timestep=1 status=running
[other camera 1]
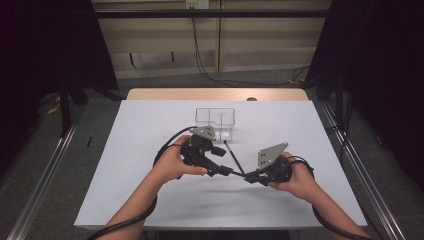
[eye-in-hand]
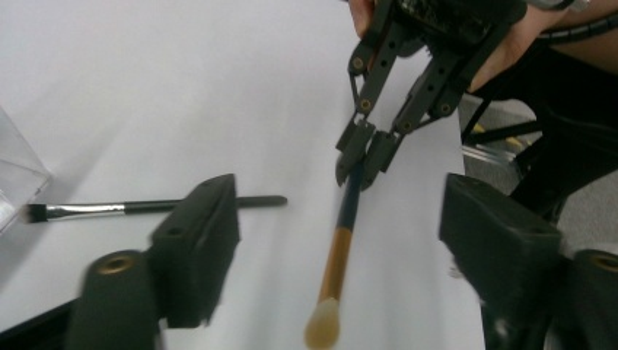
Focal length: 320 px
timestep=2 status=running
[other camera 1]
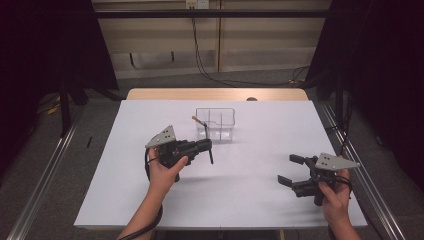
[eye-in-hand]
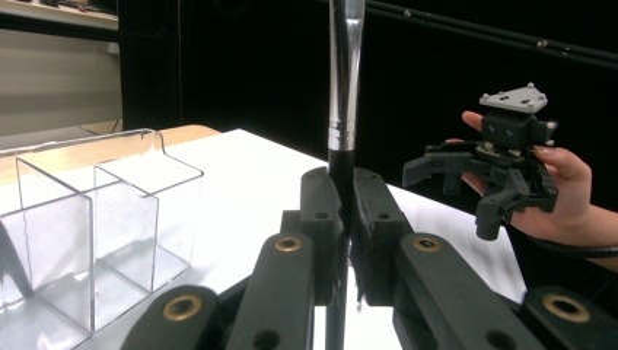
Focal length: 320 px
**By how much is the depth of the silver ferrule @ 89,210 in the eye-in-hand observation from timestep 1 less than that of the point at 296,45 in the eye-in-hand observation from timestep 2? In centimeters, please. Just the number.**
99.6

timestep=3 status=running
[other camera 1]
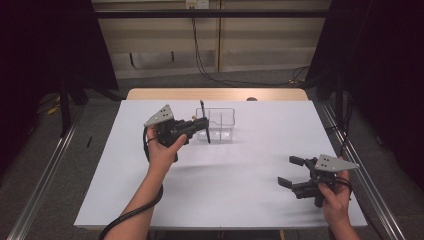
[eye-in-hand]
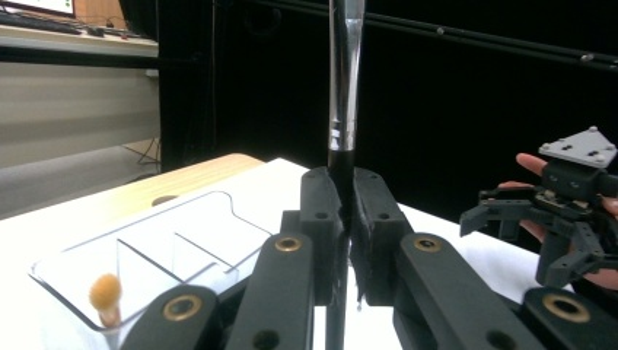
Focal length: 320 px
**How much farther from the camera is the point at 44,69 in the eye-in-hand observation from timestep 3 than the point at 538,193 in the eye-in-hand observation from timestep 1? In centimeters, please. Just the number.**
73.8

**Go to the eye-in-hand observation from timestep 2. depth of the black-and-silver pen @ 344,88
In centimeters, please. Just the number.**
8.8

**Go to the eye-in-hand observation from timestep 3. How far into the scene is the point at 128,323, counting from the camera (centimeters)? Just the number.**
13.1

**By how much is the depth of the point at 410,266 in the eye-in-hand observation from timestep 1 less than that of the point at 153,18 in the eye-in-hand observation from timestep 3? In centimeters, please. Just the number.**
150.1

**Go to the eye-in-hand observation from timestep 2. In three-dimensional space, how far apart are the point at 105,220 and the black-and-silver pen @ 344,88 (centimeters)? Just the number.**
14.7

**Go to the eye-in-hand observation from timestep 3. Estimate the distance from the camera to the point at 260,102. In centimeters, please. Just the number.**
138.6

